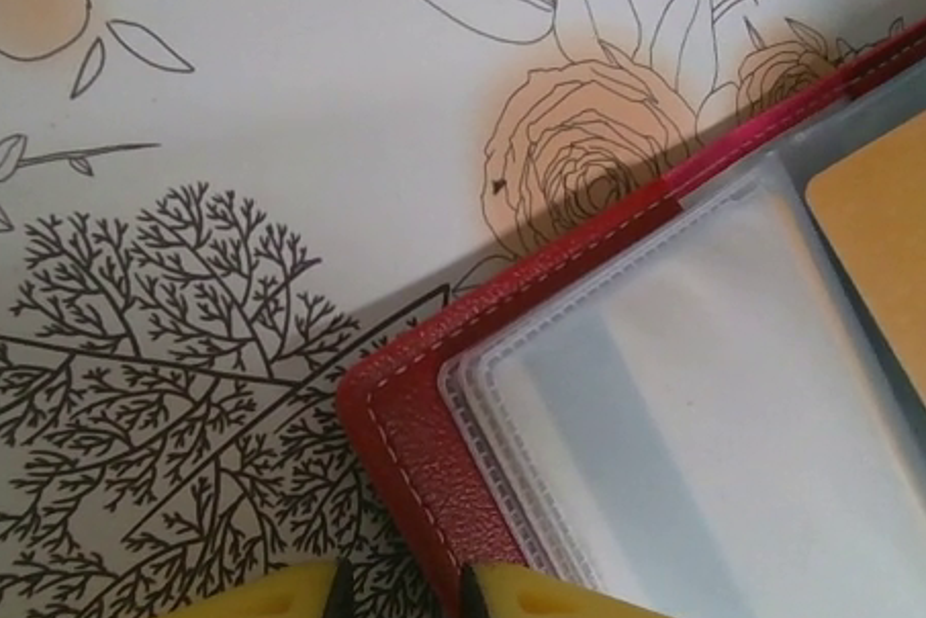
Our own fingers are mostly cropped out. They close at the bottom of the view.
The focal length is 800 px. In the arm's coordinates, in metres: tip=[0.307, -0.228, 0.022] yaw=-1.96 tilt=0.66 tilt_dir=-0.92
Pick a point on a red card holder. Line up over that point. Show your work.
Red card holder: pixel (397, 418)
Going straight down, the gripper lands at: (387, 584)
Gap right in the picture: about -0.001 m
Gap up in the picture: about 0.020 m
Picture right, in the arm's axes = (cos(yaw), sin(yaw)) = (cos(-1.96), sin(-1.96)) = (-0.379, -0.925)
Picture up, in the arm's axes = (-sin(yaw), cos(yaw)) = (0.925, -0.379)
Move = gap right * picture right + gap up * picture up = -0.001 * (-0.379, -0.925) + 0.020 * (0.925, -0.379) = (0.019, -0.007) m
New position = tip + move = (0.307, -0.228) + (0.019, -0.007) = (0.326, -0.235) m
Distance to move = sqrt(0.019^2 + (-0.007)^2) = 0.02025 m
Lined up already (within 0.02 m)? 0.02025 >= 0.02, so no
